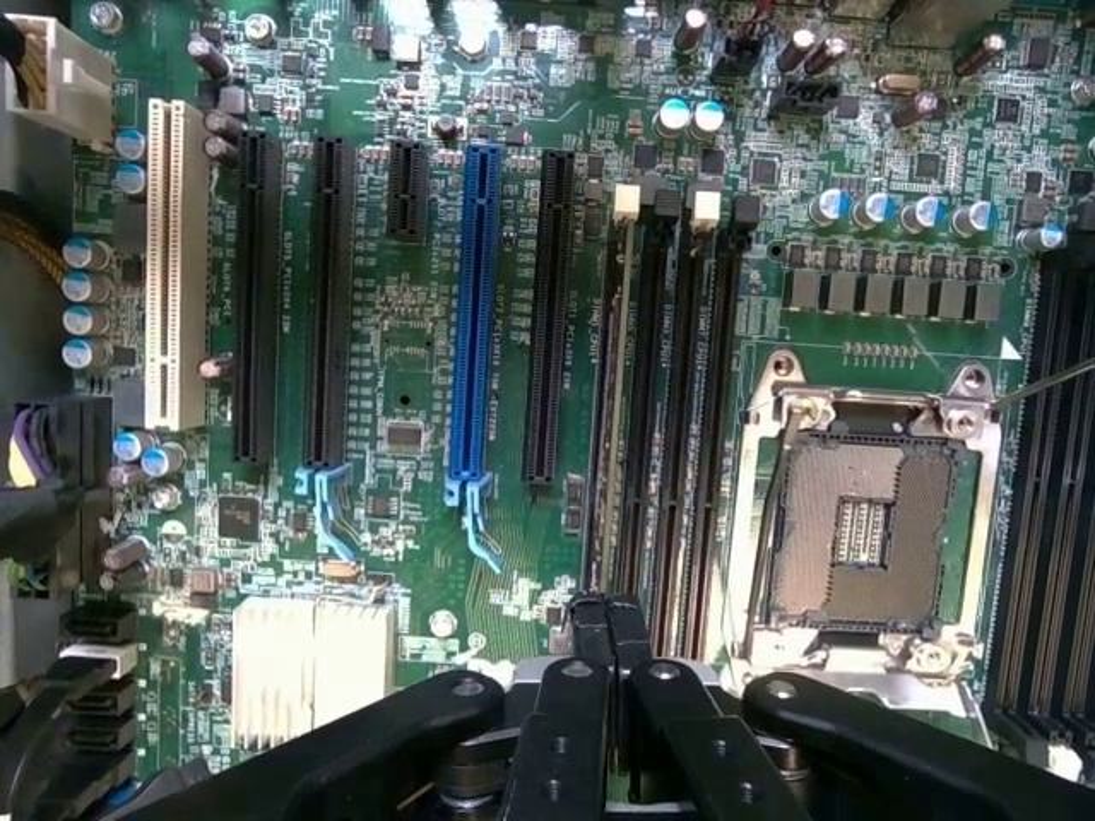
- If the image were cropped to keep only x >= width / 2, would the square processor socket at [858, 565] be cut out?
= no
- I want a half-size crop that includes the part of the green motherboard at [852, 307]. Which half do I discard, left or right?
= left
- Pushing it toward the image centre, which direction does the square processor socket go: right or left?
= left
